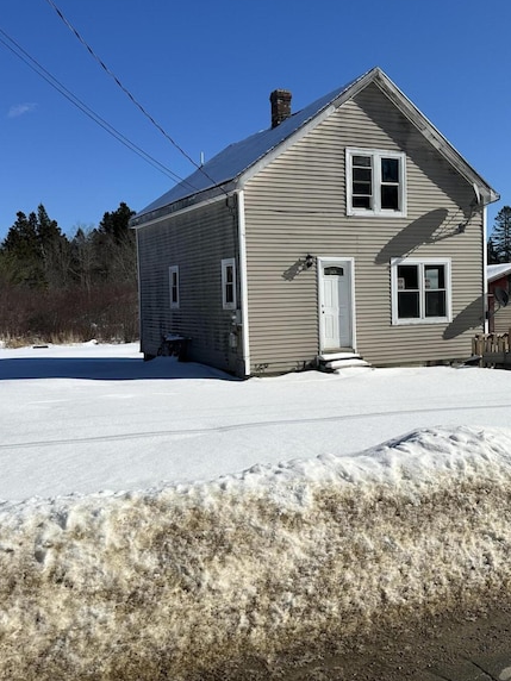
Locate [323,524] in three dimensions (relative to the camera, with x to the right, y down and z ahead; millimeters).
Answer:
(543, 1456, 5137)

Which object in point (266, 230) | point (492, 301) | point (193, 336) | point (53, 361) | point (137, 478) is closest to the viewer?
point (137, 478)

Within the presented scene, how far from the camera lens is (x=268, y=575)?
15.1 feet

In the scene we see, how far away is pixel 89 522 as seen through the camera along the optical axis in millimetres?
4880

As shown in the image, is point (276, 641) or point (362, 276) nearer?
point (276, 641)

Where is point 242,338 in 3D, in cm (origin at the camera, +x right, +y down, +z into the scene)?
(-29, -6, 1490)

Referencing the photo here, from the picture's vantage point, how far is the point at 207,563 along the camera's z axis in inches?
182

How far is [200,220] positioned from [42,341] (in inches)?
820

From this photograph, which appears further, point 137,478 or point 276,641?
point 137,478

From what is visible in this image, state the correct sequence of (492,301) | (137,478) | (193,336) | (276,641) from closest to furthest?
(276,641) < (137,478) < (193,336) < (492,301)

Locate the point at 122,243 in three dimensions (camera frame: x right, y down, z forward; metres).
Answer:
(-13.20, -9.71, 63.94)

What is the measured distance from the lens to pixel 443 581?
4.69 meters

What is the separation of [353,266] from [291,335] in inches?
94.1

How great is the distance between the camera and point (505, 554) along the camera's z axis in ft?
16.5

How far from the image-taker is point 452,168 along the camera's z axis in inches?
659

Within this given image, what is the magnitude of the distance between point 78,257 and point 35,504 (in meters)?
67.4

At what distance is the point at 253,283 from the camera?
14.8 m

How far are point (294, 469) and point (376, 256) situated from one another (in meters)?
11.1

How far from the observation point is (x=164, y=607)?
13.9 ft

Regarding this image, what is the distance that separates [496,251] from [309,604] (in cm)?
7603

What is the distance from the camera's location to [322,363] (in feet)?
50.7

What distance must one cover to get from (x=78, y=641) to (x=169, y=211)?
1555 cm

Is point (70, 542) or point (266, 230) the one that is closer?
point (70, 542)
